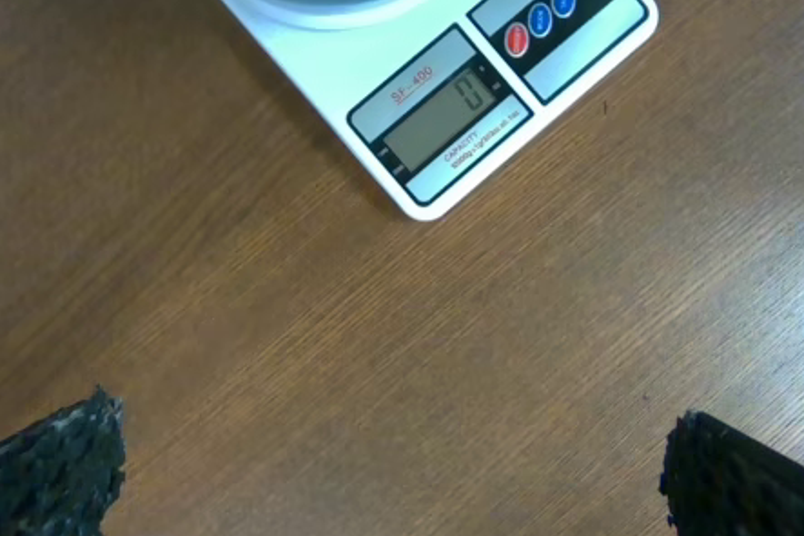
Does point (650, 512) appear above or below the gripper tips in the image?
below
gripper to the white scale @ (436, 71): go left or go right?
right
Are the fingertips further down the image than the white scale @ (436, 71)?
yes
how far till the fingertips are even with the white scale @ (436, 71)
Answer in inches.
about 8.0 in
